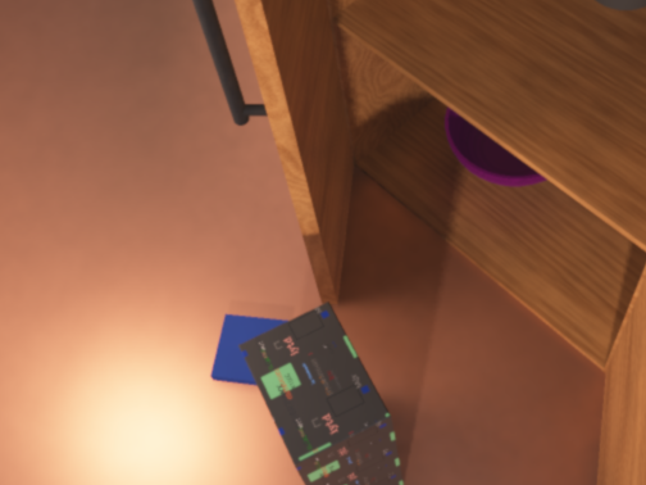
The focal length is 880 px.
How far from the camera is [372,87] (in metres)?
0.772

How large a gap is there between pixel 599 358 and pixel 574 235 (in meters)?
0.115

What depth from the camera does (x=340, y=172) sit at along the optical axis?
0.755m

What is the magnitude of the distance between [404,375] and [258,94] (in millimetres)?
339

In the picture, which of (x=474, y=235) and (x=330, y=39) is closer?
(x=330, y=39)

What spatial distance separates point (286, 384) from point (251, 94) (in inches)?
16.57

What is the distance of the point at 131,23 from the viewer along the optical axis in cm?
97.5

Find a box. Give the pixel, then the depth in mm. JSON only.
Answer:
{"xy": [326, 411], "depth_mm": 549}

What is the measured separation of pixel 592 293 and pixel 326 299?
0.224 metres

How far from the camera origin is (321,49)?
25.22 inches

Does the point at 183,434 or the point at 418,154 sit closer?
the point at 183,434

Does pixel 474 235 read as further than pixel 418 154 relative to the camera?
No

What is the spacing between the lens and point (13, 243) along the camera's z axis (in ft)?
2.780

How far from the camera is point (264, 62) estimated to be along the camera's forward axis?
0.501 m

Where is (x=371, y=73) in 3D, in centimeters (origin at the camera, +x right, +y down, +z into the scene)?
(4.1, -14.4, 75.6)

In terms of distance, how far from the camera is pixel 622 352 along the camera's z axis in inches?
24.62

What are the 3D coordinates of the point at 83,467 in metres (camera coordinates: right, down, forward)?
(-0.198, 0.186, 0.725)

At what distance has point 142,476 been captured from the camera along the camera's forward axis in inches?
28.14
